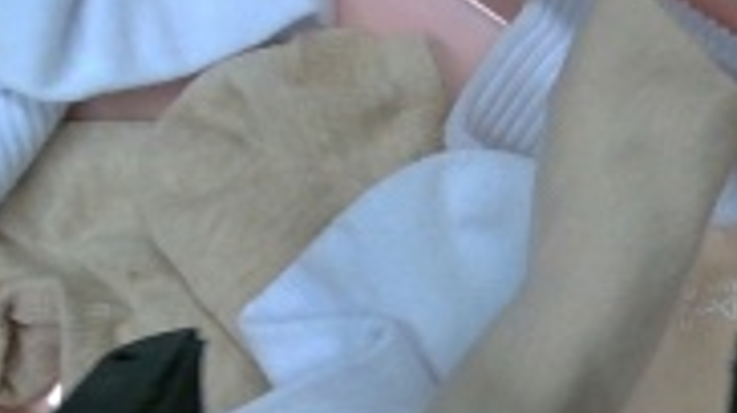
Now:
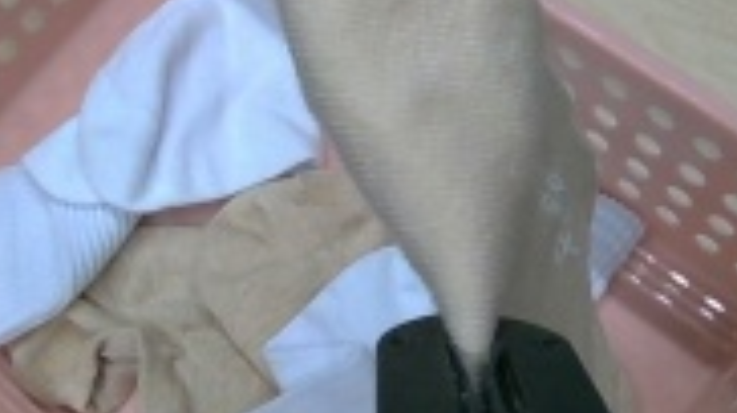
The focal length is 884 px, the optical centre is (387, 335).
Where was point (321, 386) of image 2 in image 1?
[330, 382]
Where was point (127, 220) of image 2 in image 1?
[43, 114]
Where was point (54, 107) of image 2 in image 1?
out of view
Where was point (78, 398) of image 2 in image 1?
out of view
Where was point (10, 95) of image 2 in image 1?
out of view
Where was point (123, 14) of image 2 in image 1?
out of view
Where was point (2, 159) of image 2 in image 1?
out of view
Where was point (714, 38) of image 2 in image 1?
out of view
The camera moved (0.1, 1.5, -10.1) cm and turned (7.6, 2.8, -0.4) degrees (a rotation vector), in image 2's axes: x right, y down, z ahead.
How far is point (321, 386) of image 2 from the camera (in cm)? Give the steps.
Match in image 1: (330, 382)
Lens distortion: small
Without the rotation = (330, 382) rotated by (-7.6, -2.8, 0.4) degrees = (284, 501)
Disparity in y = 501 - 386 = 115 px
Pixels from centre = 501 - 335 = 166 px
Depth = (focal length · move down - pixels from centre · move ahead) / disparity = (884 · 1.5 - 166 · (-10.1)) / 115 = (1326 - (-1676.6)) / 115 = 3002.6 / 115 = 26.1 cm
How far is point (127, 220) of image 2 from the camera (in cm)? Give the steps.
Match in image 1: (43, 114)
Lens distortion: small
Without the rotation = (43, 114) rotated by (-7.6, -2.8, 0.4) degrees = (2, 230)
Disparity in x = 2 - 127 = -125 px
Pixels from centre = 2 - 387 = -385 px
Depth = (focal length · move right - pixels from centre · move ahead) / disparity = (884 · 0.1 - (-385) · (-10.1)) / (-125) = (88.4 - 3888.5) / (-125) = -3800.1 / (-125) = 30.4 cm
